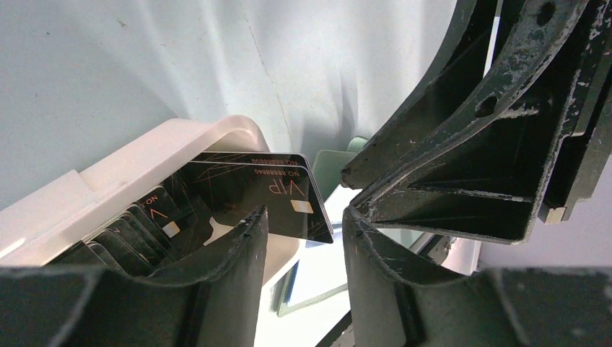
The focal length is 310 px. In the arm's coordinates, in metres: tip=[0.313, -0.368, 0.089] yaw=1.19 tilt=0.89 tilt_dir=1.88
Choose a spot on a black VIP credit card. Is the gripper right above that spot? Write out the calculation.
Black VIP credit card: at (237, 187)
Going straight down, the gripper lands at: (301, 212)
Gap right in the picture ≈ -0.013 m
Gap up in the picture ≈ 0.006 m
Picture right, in the arm's axes = (cos(yaw), sin(yaw)) = (cos(1.19), sin(1.19)) = (0.372, 0.928)
Picture up, in the arm's axes = (-sin(yaw), cos(yaw)) = (-0.928, 0.372)
Move = gap right × picture right + gap up × picture up = -0.013 × (0.372, 0.928) + 0.006 × (-0.928, 0.372) = (-0.010, -0.010) m
New position = tip + move = (0.313, -0.368) + (-0.010, -0.010) = (0.303, -0.378) m
Distance to move = √((-0.010)² + (-0.010)²) = 0.014 m
Lined up (within 0.02 m)? 0.014 < 0.02, so yes
